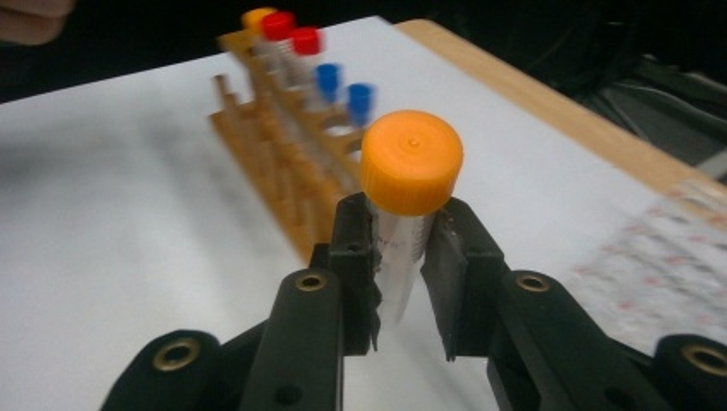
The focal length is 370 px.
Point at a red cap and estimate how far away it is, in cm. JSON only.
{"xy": [278, 21], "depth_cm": 23.4}
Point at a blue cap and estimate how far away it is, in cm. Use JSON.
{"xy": [359, 89], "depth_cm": 20.2}
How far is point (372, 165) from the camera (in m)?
0.061
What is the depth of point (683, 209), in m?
0.308
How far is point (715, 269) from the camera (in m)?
0.249
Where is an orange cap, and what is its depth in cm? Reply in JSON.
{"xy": [412, 153], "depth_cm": 6.1}
